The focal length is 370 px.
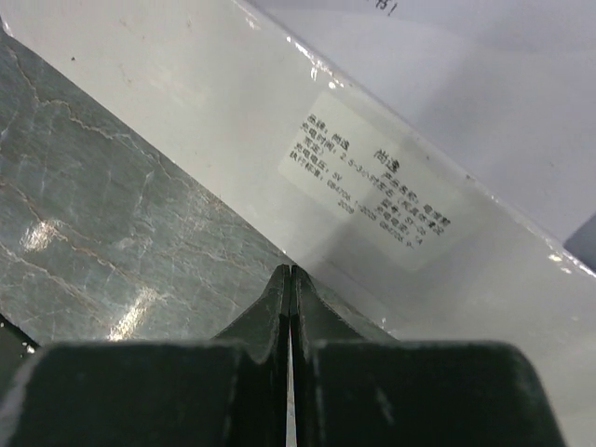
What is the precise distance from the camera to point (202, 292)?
172 mm

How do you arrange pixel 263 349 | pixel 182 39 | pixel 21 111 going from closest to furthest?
pixel 263 349 → pixel 182 39 → pixel 21 111

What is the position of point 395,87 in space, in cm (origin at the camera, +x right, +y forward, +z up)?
(2.3, 8.4, 3.2)

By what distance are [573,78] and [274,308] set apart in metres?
0.086

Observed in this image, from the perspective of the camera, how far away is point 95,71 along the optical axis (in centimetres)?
11.4

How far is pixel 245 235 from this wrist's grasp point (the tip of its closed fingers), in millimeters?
29

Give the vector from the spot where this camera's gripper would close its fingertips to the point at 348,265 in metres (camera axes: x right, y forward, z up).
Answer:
(0.018, -0.038, 0.008)

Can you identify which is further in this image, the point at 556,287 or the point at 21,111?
the point at 21,111

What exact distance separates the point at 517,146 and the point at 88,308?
19.8 centimetres

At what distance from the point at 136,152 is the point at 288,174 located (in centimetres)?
9.4

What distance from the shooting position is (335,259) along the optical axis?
0.367 feet

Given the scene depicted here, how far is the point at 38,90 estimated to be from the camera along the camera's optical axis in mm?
165

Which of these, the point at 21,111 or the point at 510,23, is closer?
the point at 510,23

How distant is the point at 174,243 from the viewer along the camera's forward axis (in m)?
0.169

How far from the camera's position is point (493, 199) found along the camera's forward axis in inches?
3.28

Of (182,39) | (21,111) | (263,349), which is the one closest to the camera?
(263,349)

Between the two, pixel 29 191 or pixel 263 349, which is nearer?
pixel 263 349

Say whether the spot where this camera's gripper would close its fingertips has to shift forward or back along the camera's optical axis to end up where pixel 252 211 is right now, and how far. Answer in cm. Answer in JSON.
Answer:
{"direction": "back", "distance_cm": 3.2}

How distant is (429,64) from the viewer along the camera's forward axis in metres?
0.081

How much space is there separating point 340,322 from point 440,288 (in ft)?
0.104

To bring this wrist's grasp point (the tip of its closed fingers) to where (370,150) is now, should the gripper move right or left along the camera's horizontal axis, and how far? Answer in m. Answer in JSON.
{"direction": "right", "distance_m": 0.020}

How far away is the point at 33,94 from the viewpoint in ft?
0.546

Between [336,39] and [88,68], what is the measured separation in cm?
8.2

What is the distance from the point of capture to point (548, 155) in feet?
0.261

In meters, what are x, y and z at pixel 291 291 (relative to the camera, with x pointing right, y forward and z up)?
(-0.001, 0.115, -0.021)

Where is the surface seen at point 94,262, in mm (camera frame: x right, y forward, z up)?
(-100, 180, -19)

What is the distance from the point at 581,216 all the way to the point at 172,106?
0.110 meters
